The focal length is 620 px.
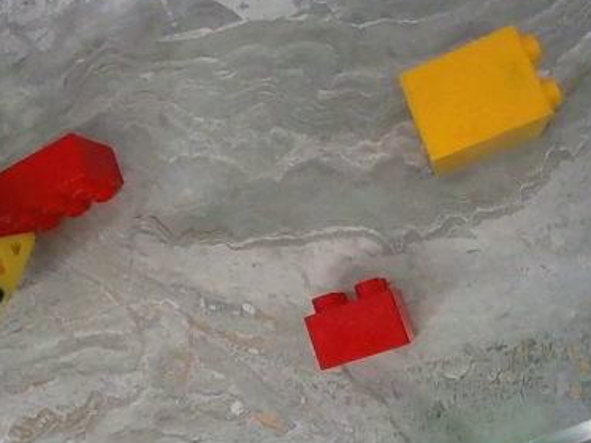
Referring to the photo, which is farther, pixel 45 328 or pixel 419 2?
pixel 45 328

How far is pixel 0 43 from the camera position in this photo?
29.8cm

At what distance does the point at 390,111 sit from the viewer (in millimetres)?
246

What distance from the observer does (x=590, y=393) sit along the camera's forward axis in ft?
0.720

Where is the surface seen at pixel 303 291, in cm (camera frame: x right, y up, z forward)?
(0.3, -2.8, 24.8)

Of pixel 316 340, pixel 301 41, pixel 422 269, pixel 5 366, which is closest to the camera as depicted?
pixel 316 340

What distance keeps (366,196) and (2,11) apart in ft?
0.675

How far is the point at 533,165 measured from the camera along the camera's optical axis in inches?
9.10

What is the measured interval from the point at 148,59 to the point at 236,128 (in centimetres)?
5.5

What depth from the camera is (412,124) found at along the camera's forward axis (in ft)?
0.798

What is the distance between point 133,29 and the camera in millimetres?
279

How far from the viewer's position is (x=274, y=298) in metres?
0.250

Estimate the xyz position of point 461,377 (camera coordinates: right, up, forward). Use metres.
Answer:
(0.060, -0.057, 0.230)

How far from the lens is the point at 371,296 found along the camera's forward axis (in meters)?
0.210

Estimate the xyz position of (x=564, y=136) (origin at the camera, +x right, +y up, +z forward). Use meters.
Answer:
(0.094, 0.029, 0.229)

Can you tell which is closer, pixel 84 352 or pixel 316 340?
pixel 316 340

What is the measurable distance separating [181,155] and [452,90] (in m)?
0.116

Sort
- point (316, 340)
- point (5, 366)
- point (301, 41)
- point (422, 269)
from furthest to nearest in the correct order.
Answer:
point (5, 366) → point (301, 41) → point (422, 269) → point (316, 340)

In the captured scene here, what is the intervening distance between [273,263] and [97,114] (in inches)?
4.30

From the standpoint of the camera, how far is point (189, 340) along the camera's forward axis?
10.15 inches

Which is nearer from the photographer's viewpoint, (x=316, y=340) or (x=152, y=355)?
(x=316, y=340)

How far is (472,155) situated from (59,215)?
175 mm

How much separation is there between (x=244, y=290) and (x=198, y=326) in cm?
2.6
